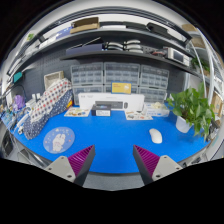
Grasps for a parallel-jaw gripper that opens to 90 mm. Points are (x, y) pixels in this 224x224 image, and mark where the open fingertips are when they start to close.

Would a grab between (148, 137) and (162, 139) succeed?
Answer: Yes

